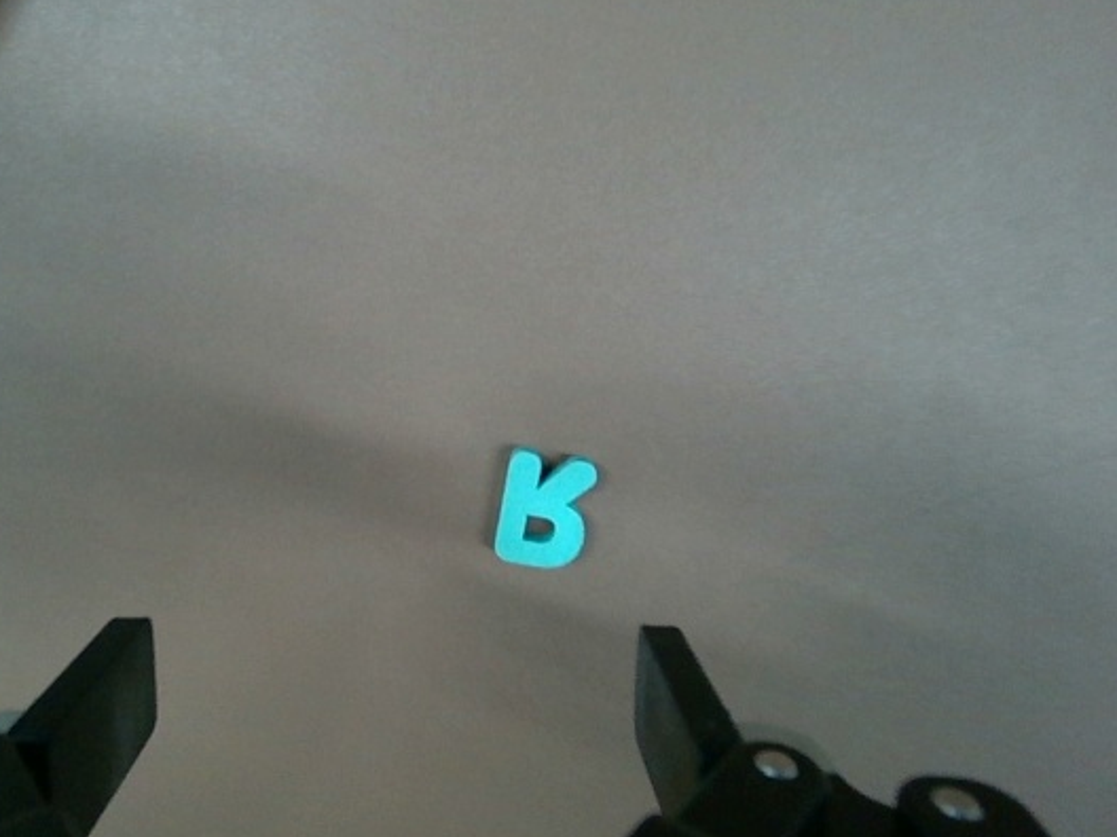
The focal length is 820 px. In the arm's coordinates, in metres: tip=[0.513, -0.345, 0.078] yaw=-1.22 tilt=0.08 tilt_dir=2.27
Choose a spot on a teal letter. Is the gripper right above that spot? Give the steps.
Teal letter: at (548, 499)
Where the gripper would land: (438, 526)
Gap right in the picture ≈ 0.034 m
Gap up in the picture ≈ 0.010 m
Picture right, in the arm's axes = (cos(yaw), sin(yaw)) = (cos(-1.22), sin(-1.22)) = (0.344, -0.939)
Picture up, in the arm's axes = (-sin(yaw), cos(yaw)) = (0.939, 0.344)
Move = gap right · picture right + gap up · picture up = 0.034 · (0.344, -0.939) + 0.010 · (0.939, 0.344) = (0.021, -0.028) m
Target = tip + move = (0.513, -0.345) + (0.021, -0.028) = (0.534, -0.373) m
Distance to move = √(0.021² + (-0.028)²) = 0.035 m
Lined up (within 0.02 m)? 0.035 ≥ 0.02, so no
